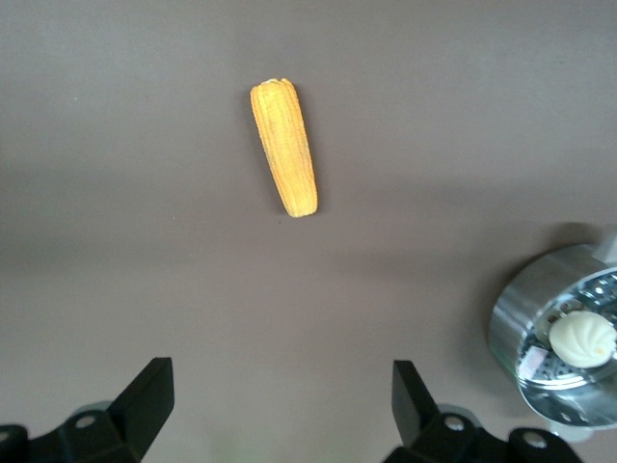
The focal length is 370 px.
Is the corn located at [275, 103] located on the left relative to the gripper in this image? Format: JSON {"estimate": true}
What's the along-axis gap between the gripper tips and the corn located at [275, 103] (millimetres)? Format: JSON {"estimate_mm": 247}
